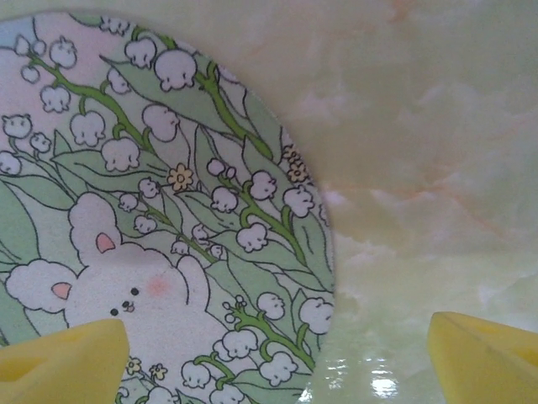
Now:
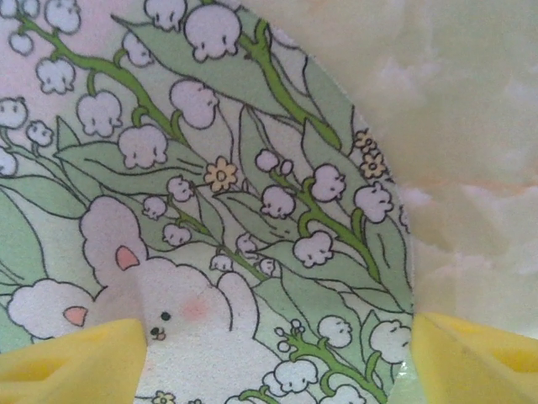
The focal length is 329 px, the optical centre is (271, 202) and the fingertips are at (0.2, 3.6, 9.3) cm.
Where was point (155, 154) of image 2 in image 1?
[129, 160]
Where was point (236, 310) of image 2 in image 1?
[192, 287]
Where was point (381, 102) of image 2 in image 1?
[303, 124]
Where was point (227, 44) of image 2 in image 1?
[186, 78]
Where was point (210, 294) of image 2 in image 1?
[171, 273]
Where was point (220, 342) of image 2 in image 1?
[179, 314]
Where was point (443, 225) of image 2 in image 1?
[356, 221]
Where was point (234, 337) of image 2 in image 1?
[190, 310]
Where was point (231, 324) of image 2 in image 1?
[187, 299]
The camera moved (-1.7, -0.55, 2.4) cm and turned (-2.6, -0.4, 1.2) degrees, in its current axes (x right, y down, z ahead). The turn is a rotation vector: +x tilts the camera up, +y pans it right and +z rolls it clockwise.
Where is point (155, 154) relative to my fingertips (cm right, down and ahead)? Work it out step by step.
In image 1: (129, 160)
Lens distortion: small
Without the rotation = (129, 160) rotated by (2.6, 0.4, -1.2) degrees = (130, 148)
Disparity in x = 130 - 155 = -25 px
Pixels from centre = 130 - 271 = -141 px
Depth = (focal length * move right - pixels from centre * move ahead) / disparity = (329 * (-1.7) - (-141) * 2.4) / (-25) = (-559.3 - (-338.4)) / (-25) = -220.9 / (-25) = 8.8 cm
Right of the camera = (x - centre x) * depth / focal length = (155 - 271) * 8.8 / 329 = -3.1 cm
Down from the camera = (y - centre y) * depth / focal length = (154 - 202) * 8.8 / 329 = -1.3 cm
From the fingertips = (right, down, depth) - fingertips = (-3.1, -1.3, 8.8) - (0.2, 3.6, 9.3) = (-3.3, -4.9, -0.5) cm
Would closing now pinch that exact spot? no
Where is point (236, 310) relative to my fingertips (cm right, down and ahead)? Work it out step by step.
In image 1: (192, 287)
Lens distortion: small
Without the rotation = (192, 287) rotated by (2.6, 0.4, -1.2) degrees = (197, 273)
Disparity in x = 197 - 236 = -39 px
Pixels from centre = 197 - 271 = -74 px
Depth = (focal length * move right - pixels from centre * move ahead) / disparity = (329 * (-1.7) - (-74) * 2.4) / (-39) = (-559.3 - (-177.6)) / (-39) = -381.7 / (-39) = 9.8 cm
Right of the camera = (x - centre x) * depth / focal length = (236 - 271) * 9.8 / 329 = -1.0 cm
Down from the camera = (y - centre y) * depth / focal length = (310 - 202) * 9.8 / 329 = 3.2 cm
From the fingertips = (right, down, depth) - fingertips = (-1.0, 3.2, 9.8) - (0.2, 3.6, 9.3) = (-1.2, -0.4, 0.5) cm
Would closing now pinch that exact spot? maybe
